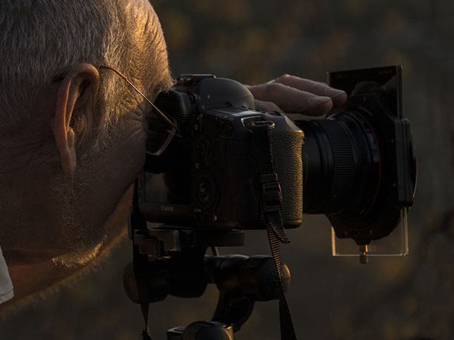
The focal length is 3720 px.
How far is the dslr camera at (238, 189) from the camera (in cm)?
279.2
